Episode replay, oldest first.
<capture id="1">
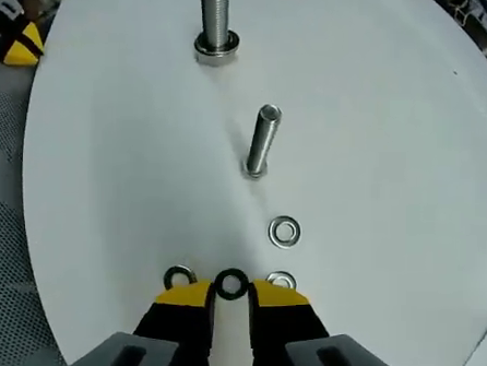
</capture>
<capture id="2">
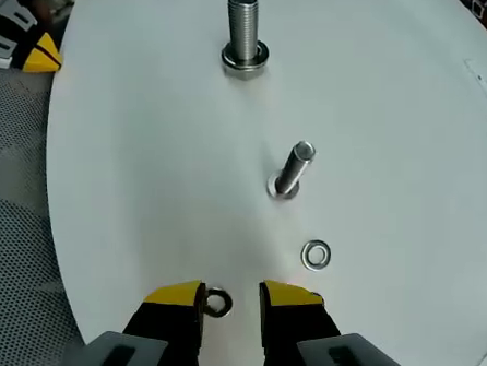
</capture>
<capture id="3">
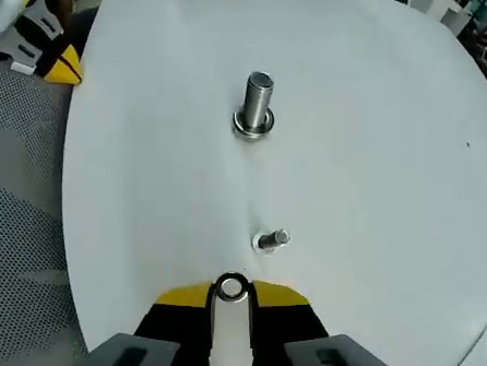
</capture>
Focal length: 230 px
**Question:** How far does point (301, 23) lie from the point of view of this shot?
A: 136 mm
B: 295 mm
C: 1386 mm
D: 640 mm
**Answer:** B

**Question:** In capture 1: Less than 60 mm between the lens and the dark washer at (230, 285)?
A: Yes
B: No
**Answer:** B

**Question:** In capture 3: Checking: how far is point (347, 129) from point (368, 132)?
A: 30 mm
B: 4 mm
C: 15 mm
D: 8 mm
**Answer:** A

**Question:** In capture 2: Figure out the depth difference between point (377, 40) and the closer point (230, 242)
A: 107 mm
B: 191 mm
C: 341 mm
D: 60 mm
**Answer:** D

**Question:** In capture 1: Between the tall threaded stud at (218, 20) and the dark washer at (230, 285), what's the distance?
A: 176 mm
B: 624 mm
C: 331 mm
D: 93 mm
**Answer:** A

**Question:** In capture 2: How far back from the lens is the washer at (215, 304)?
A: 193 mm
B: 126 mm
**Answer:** B

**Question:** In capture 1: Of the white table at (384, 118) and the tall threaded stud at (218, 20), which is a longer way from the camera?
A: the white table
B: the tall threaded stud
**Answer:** A

